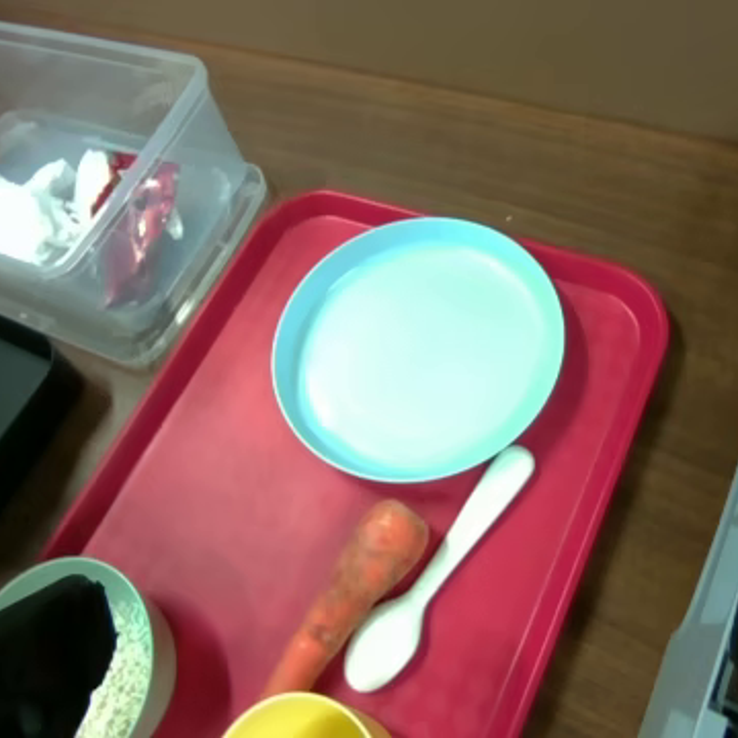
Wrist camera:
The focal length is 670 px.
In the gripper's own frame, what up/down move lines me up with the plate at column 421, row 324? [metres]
0.084 down

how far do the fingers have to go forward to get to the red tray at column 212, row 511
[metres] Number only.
0.265

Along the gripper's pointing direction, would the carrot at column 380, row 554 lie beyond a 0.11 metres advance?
yep

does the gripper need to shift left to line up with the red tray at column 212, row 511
yep

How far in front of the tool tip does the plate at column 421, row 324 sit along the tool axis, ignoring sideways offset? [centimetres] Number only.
33.5

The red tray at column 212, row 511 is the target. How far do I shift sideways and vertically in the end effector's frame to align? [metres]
0.129 to the left, 0.181 down

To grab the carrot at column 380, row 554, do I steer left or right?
left

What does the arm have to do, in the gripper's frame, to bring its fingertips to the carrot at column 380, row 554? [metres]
0.020 to the left, 0.157 down, 0.199 forward

